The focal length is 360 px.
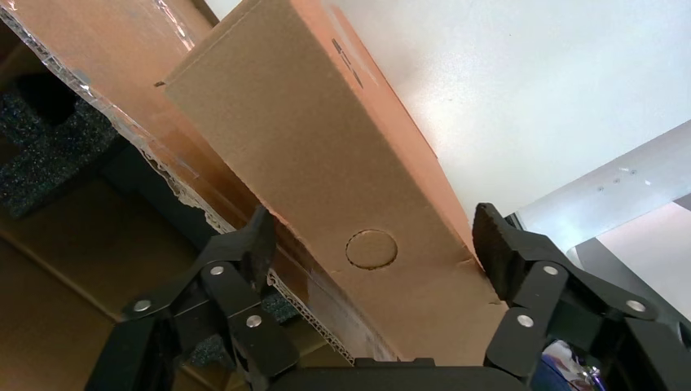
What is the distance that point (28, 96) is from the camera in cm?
28.8

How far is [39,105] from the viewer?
293 millimetres

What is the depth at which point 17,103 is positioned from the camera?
286mm

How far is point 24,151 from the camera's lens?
0.996 ft

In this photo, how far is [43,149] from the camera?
0.304 meters
